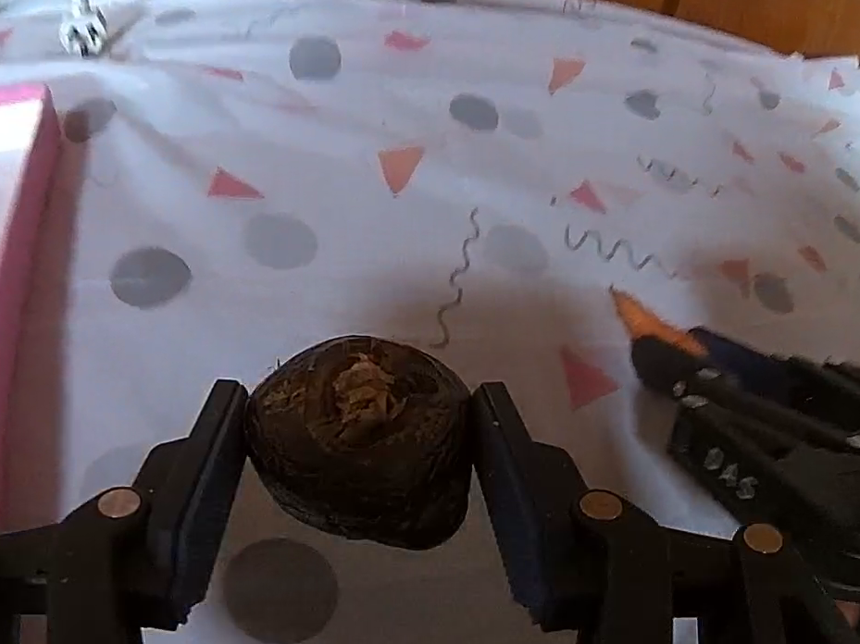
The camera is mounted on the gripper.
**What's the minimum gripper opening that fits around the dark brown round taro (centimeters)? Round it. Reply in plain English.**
About 4 centimetres.

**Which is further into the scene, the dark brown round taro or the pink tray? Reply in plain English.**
The pink tray, it's more distant.

